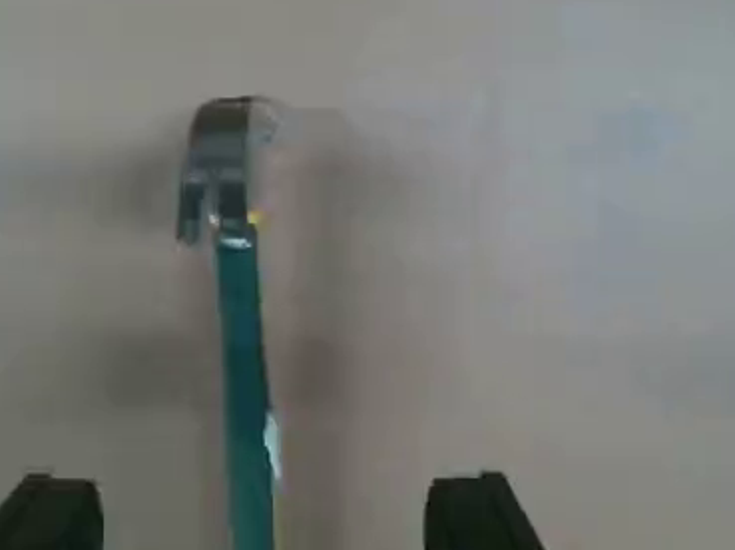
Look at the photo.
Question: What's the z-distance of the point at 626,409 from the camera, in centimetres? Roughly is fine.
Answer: 35

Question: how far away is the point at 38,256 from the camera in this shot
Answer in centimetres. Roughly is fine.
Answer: 34

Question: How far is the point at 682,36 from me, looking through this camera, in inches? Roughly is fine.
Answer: 13

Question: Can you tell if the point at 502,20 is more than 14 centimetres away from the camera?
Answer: Yes

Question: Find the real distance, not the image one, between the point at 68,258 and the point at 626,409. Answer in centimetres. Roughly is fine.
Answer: 26

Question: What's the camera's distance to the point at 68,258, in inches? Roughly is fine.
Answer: 13

